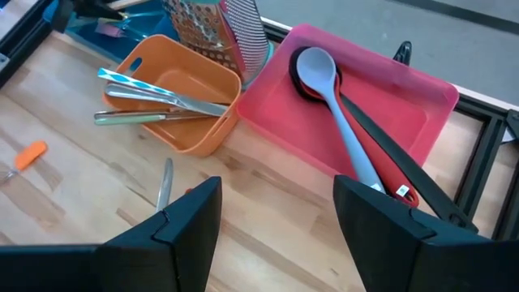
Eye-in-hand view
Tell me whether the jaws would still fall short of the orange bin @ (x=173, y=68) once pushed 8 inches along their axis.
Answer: Yes.
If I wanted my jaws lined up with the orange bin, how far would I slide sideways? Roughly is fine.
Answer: Close to 7 inches to the left.
